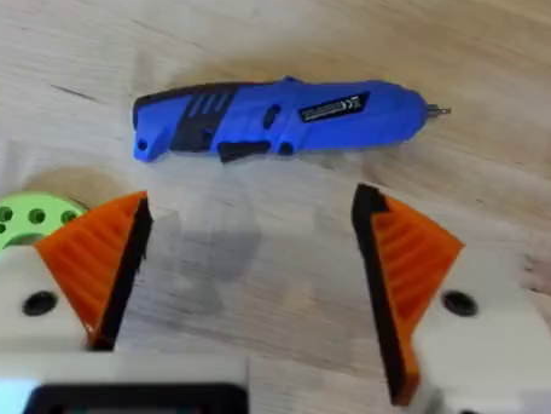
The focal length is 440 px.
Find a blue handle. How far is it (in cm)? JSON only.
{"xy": [236, 121], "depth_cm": 29.5}
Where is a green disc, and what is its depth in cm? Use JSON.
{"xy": [23, 218], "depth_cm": 28.2}
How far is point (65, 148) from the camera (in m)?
0.31
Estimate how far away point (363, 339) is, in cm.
31.4
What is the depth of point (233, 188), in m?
0.32
